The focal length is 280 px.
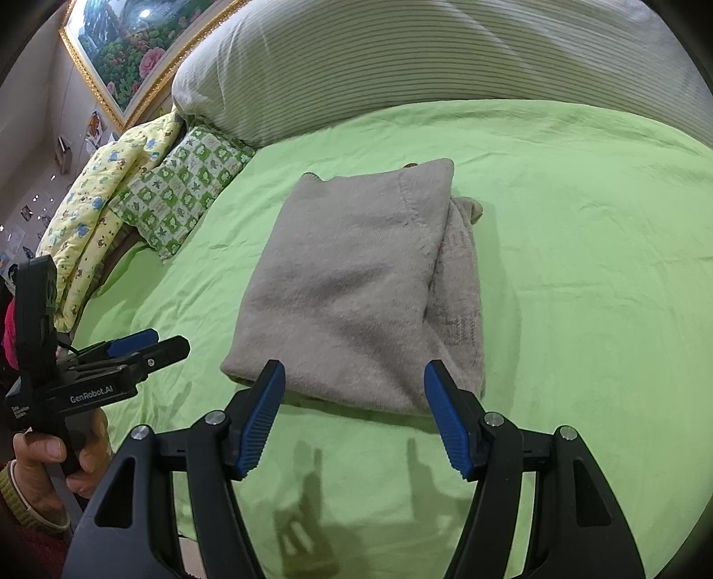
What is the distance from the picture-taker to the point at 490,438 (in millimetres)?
66

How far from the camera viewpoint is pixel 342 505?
0.486ft

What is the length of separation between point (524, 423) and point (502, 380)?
37 millimetres

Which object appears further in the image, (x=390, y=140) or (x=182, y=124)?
(x=182, y=124)

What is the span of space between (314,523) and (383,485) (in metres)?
0.059

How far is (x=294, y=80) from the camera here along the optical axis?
389 mm

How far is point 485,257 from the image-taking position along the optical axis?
0.785ft

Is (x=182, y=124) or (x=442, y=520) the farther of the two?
(x=182, y=124)

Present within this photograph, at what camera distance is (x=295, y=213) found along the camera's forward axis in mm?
295

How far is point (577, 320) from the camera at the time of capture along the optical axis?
0.171 meters

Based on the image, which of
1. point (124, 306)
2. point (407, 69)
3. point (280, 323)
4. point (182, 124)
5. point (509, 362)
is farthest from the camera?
point (182, 124)

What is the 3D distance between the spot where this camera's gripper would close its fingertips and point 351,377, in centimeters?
6.1

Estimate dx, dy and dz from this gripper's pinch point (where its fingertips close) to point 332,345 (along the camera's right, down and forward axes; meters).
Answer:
(-0.016, 0.002, 0.075)

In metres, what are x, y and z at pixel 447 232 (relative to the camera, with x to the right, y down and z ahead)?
(0.080, -0.053, 0.218)

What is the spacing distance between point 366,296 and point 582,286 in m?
0.199

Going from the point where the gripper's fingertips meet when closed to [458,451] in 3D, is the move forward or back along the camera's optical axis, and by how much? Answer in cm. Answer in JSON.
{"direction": "back", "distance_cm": 6.0}

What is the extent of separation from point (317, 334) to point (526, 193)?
0.278m

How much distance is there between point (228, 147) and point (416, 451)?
0.691 m

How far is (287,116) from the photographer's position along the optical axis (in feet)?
1.541

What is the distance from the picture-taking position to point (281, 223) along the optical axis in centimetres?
29.3

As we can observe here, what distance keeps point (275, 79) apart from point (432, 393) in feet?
1.869

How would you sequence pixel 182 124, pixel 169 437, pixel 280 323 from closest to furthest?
pixel 169 437
pixel 280 323
pixel 182 124

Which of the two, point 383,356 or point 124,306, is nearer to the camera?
point 383,356

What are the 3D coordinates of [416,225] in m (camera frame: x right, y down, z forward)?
(0.054, -0.058, 0.220)

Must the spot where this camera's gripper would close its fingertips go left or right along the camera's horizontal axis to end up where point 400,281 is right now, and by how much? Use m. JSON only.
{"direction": "right", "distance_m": 0.032}

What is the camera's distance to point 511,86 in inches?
11.09

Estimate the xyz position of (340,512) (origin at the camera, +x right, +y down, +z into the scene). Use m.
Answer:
(-0.008, 0.150, 0.144)
